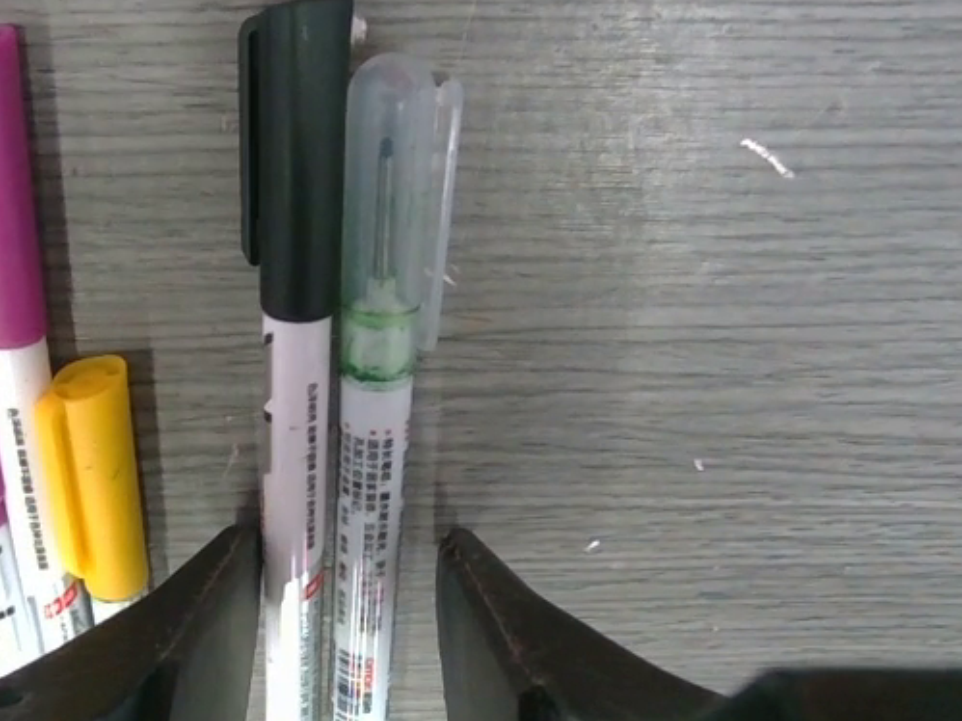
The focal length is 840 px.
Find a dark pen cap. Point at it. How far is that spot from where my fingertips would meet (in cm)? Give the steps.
Where the fingertips would meet: at (343, 547), depth ≈ 14.9 cm
Dark pen cap: at (299, 31), depth ≈ 10.2 cm
Forward = object depth − fingertip depth = 10.2 − 14.9 = -4.7 cm
Right of the fingertips ≈ -0.4 cm
Down from the fingertips ≈ -6.9 cm
Straight-line distance = √(forward² + right² + down²) = √((-4.7)² + (-0.4)² + (-6.9)²) = 8.4 cm
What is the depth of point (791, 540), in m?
0.153
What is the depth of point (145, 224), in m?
0.122
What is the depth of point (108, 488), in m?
0.132
